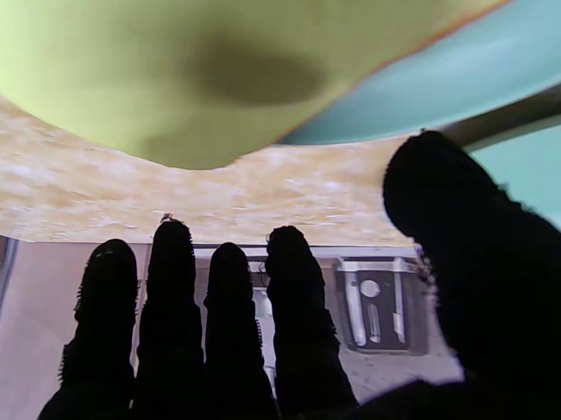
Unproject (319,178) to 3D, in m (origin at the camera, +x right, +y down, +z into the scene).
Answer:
(0.027, -0.023, 0.229)

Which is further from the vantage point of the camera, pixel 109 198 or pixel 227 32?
pixel 109 198

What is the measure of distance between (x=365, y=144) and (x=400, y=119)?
5.2 centimetres

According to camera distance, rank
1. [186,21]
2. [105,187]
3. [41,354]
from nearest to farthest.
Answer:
[186,21] → [105,187] → [41,354]

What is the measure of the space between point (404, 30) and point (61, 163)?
9.13 inches

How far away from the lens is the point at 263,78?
0.104 metres

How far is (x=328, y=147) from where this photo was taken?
189 mm

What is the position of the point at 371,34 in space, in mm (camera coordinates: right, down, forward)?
(25, -49, 92)

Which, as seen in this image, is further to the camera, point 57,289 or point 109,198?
point 57,289

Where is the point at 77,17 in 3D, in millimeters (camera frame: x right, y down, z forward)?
(-55, -53, 81)

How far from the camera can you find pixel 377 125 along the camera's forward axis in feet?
0.444

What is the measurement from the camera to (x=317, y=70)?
0.334ft

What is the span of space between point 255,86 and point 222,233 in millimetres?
284

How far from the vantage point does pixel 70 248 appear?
1.266 ft

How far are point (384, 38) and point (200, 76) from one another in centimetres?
5.6

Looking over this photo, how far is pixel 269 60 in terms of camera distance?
0.098 meters

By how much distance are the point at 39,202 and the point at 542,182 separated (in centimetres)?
40.2

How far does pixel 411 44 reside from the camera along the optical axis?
0.096 metres

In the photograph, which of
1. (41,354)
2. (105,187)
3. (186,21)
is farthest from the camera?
(41,354)

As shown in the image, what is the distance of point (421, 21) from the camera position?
0.089 meters

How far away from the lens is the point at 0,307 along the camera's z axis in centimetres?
35.5

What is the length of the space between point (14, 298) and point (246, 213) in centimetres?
31.5

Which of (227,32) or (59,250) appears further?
(59,250)
